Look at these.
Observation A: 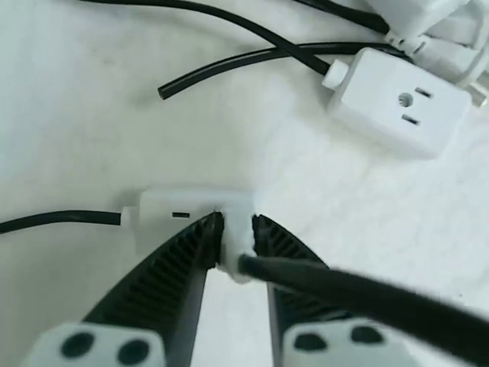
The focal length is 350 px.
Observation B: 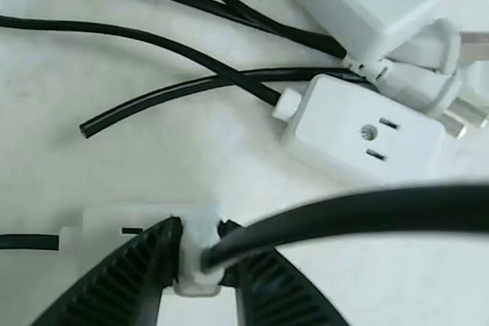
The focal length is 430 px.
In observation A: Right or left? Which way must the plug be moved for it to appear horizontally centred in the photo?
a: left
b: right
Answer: a
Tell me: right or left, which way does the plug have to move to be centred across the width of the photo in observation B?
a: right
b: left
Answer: b
